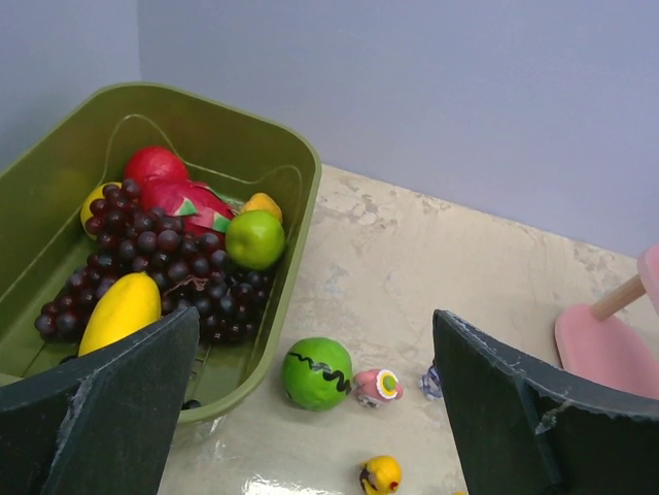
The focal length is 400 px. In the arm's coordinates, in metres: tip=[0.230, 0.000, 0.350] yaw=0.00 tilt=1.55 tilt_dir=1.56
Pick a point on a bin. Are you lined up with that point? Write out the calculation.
Bin: at (299, 175)
Where the gripper would land if it went straight down: (230, 490)
Gap right in the image ≈ 0.023 m
Gap up in the image ≈ 0.343 m
Image right, in the arm's axes = (cos(yaw), sin(yaw)) = (cos(0.00), sin(0.00)) = (1.000, 0.000)
Image up, in the arm's axes = (-sin(yaw), cos(yaw)) = (0.000, 1.000)
Move = gap right * image right + gap up * image up = 0.023 * (1.000, 0.000) + 0.343 * (0.000, 1.000) = (0.023, 0.343) m
New position = tip + move = (0.230, 0.000) + (0.023, 0.343) = (0.253, 0.343) m
Length of the move = sqrt(0.023^2 + 0.343^2) = 0.344 m
Lined up (within 0.02 m)? 0.344 >= 0.02, so no
